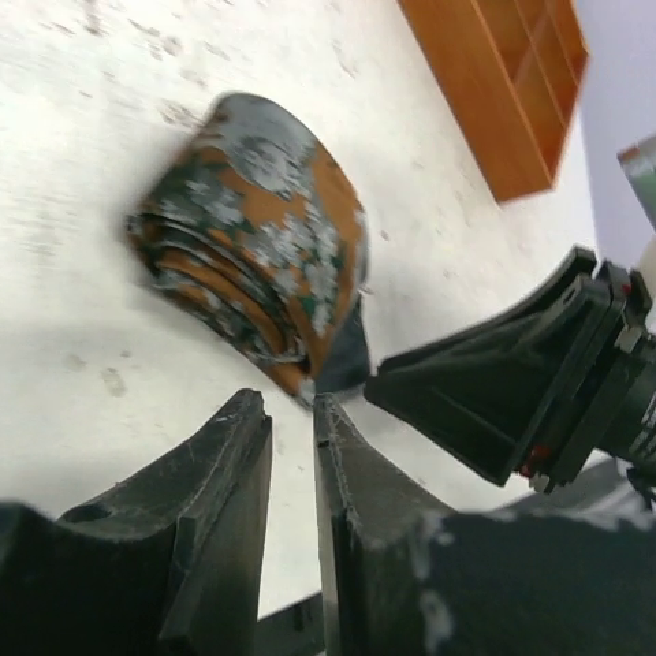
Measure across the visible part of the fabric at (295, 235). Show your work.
Physical span ≈ 8.4 cm
Edges: (218, 332), (344, 174)
Span in pixels = √((344 − 218)² + (332 − 174)²) = 202 px
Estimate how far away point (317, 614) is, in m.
0.292
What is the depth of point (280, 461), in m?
0.284
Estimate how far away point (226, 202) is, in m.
0.206
